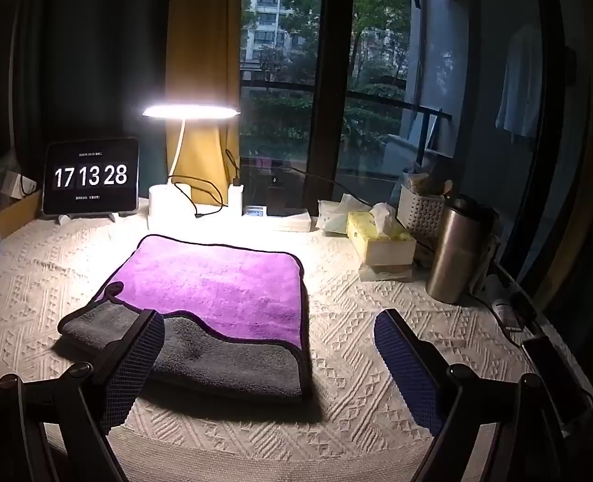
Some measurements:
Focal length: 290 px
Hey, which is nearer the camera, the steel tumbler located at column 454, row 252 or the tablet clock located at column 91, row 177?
steel tumbler
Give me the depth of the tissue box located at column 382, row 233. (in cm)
44.7
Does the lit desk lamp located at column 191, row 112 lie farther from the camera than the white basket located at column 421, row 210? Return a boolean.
false
